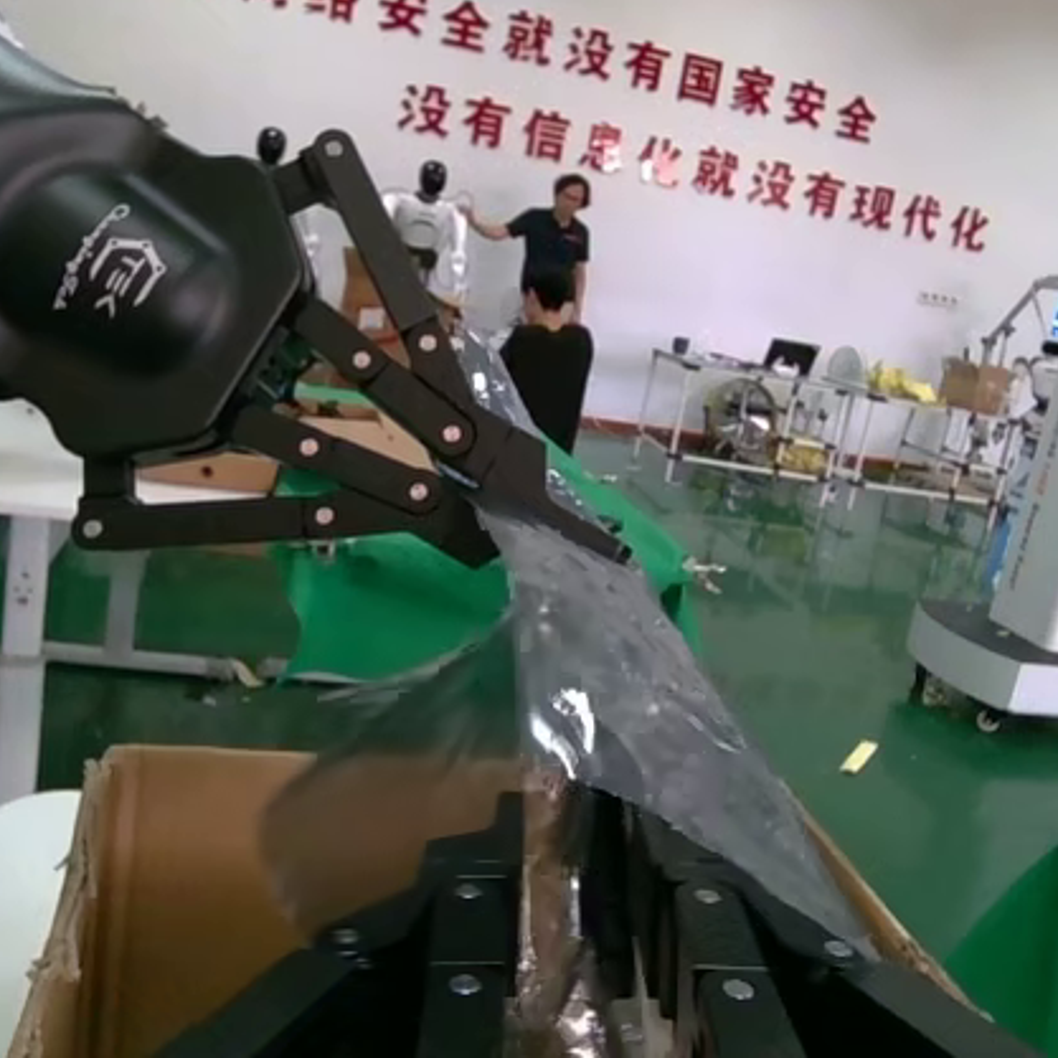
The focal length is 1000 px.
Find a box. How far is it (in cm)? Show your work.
Location: (973, 386)
Opposite edges: (945, 380), (1007, 394)
Span in pixels = √((1007 - 945)² + (394 - 380)²) = 64 px
Physical span ≈ 34.1 cm
Distance = focal length · physical span / span in pixels = 1000 · 34.1 / 64 = 532.8 cm
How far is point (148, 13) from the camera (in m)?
5.029
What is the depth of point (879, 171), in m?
5.830
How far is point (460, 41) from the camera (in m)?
5.338
